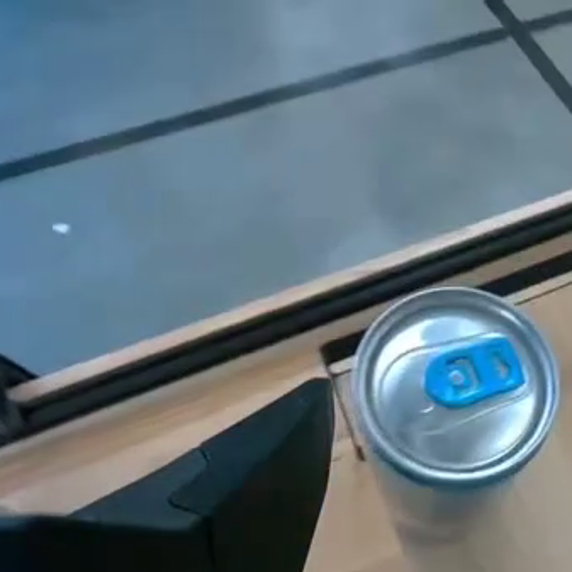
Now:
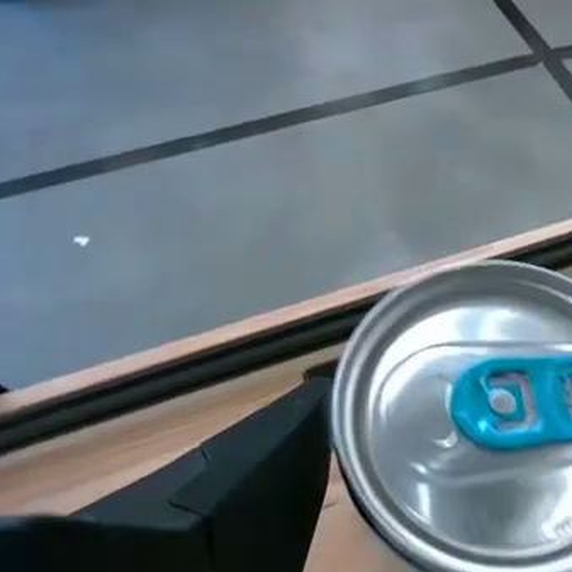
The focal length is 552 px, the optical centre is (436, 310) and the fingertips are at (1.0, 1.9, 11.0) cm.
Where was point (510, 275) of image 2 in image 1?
[457, 295]
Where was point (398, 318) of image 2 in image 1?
[387, 330]
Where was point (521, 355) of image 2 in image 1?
[466, 346]
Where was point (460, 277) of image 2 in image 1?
[424, 299]
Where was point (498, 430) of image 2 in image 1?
[457, 395]
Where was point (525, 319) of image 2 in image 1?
[469, 323]
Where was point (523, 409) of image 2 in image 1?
[470, 380]
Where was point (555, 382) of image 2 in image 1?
[487, 360]
